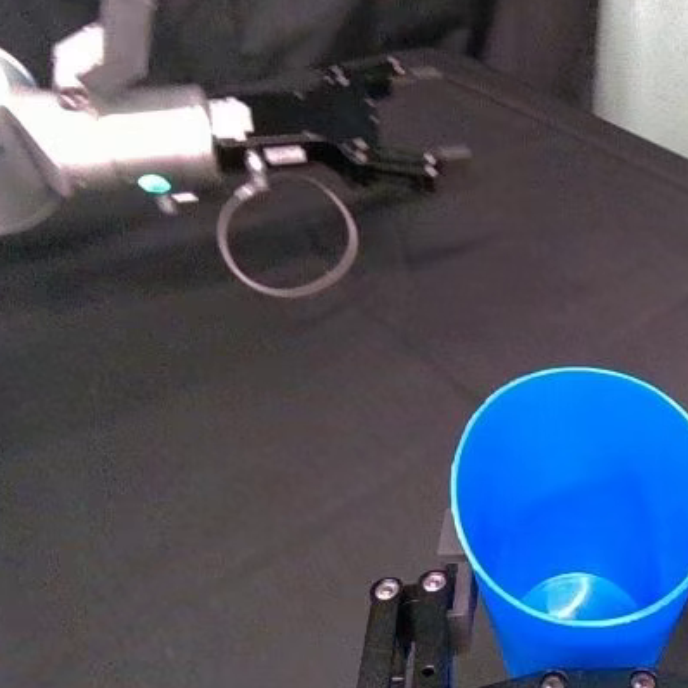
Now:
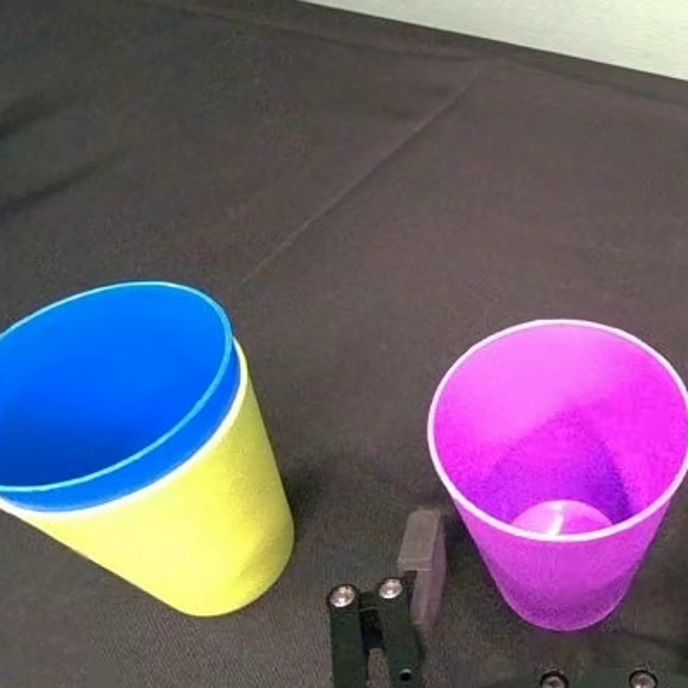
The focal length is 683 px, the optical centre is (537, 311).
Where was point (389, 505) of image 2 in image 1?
hidden
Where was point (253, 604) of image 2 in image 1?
hidden
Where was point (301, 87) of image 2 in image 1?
[632, 214]
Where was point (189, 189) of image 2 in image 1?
[541, 279]
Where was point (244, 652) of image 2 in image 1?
hidden
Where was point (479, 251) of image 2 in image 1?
out of view
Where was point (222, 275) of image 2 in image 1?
[559, 355]
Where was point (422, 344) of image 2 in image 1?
out of view
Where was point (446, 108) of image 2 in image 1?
out of view
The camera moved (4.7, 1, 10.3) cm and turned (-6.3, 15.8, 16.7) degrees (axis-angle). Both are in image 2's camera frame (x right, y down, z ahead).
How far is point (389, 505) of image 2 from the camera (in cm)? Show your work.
Same point in image 1: hidden, so can't triangulate
Depth by eye ≈ 23.8 cm
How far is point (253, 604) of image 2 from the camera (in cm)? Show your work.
Same point in image 1: hidden, so can't triangulate
Depth by eye ≈ 21.5 cm
